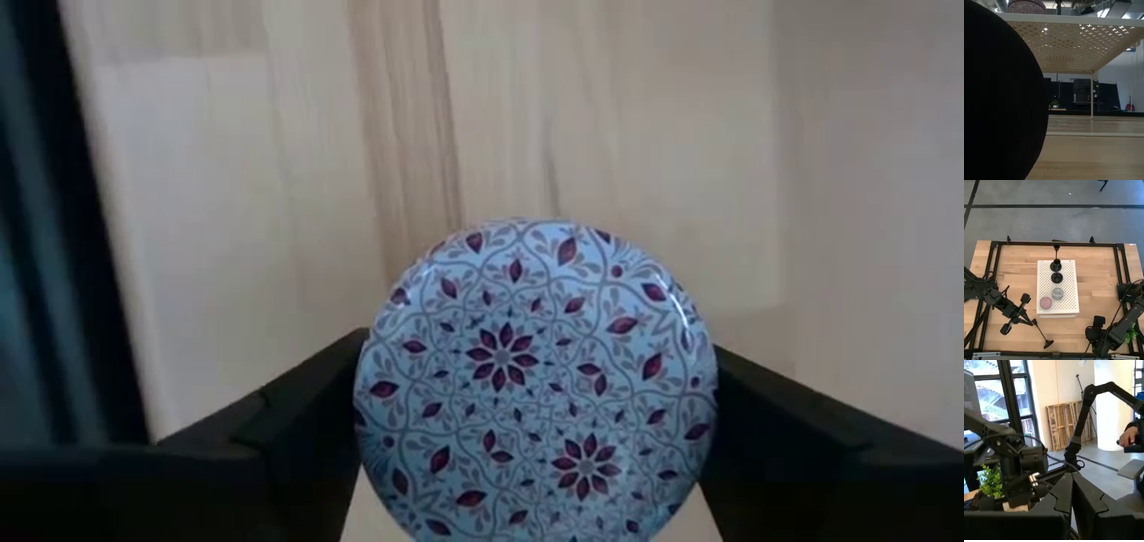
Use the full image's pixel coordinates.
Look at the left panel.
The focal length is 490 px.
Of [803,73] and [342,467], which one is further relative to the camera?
[803,73]

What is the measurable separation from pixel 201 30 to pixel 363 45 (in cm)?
4.2

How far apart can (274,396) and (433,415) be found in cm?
2.5

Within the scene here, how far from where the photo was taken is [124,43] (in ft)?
0.41

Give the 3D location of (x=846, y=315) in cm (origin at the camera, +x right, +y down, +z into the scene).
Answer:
(11.1, 1.4, 14.7)

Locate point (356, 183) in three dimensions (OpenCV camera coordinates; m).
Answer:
(-0.034, -0.023, 0.132)

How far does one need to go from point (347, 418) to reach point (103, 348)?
0.298ft

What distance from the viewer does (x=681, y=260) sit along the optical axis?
0.464 ft

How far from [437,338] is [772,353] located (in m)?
0.12

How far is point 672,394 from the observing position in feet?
0.27

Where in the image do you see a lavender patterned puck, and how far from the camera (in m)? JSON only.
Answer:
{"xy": [536, 375], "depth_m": 0.082}

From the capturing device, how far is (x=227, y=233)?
5.16 inches

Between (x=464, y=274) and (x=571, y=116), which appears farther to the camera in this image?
(x=571, y=116)

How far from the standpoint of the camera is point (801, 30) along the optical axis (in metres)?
0.14

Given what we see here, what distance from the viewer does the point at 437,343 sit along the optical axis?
0.08 metres

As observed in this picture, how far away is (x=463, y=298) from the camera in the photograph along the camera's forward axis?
8.2 cm

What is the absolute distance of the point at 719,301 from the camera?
5.65 inches
